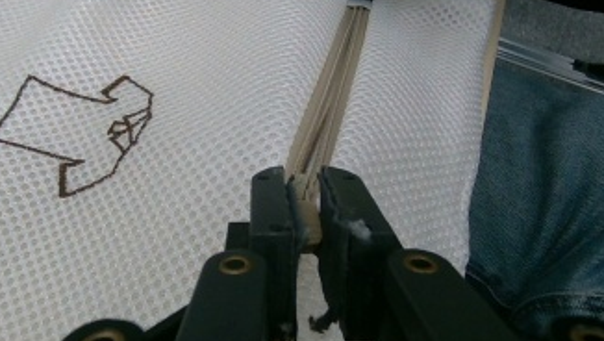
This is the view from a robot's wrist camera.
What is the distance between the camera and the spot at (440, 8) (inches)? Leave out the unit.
9
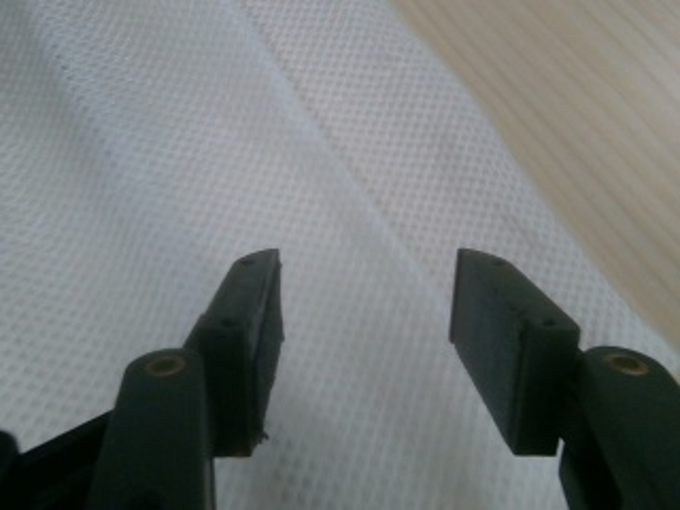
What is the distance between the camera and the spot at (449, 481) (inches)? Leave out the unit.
6
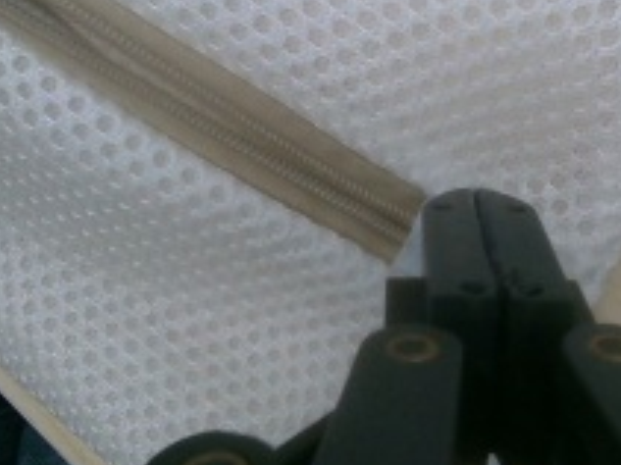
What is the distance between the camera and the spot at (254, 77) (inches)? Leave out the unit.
4
